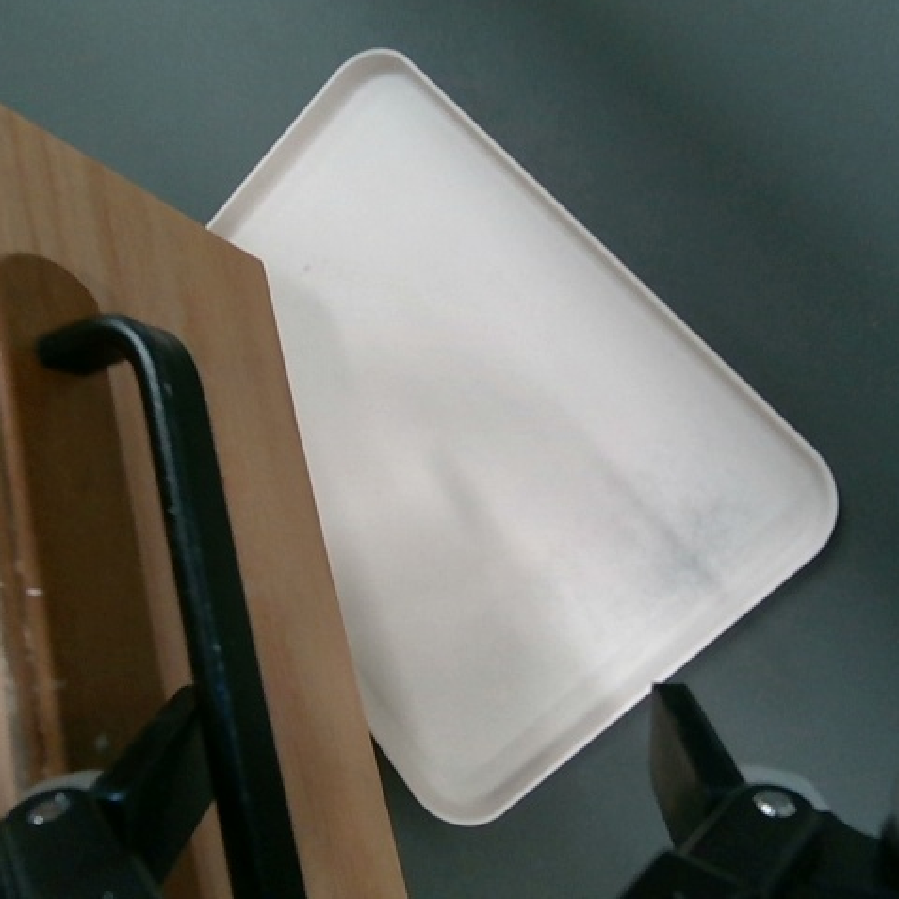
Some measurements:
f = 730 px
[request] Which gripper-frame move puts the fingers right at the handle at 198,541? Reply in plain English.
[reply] The displacement from the fingertips to the handle at 198,541 in the end-effector frame is 0.042 metres left, 0.037 metres up and 0.013 metres back.
